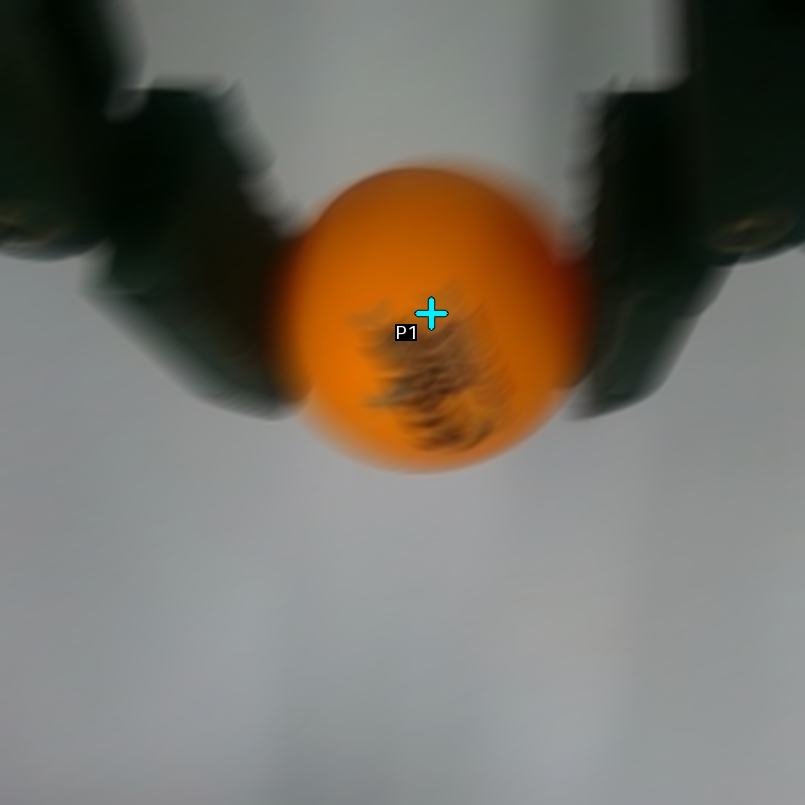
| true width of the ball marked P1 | 3.2 centimeters |
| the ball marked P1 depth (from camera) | 6.8 centimeters |
